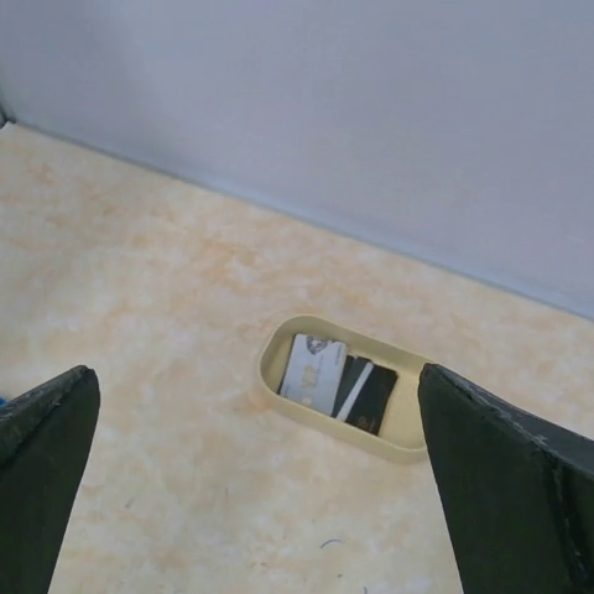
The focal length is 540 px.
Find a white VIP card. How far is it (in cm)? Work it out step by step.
Position in the image: (317, 353)
Edges: (288, 366), (339, 379)
Span in pixels = sqrt((339 - 288)**2 + (379 - 366)**2) = 53 px
Physical span ~ 5.4 cm
Depth = focal length * physical span / span in pixels = 540 * 5.4 / 53 = 55.0 cm
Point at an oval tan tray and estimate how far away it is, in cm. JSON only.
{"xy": [397, 444], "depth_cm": 51.4}
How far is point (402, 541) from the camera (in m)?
0.471
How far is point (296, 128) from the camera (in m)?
0.599
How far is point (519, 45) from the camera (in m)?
0.428
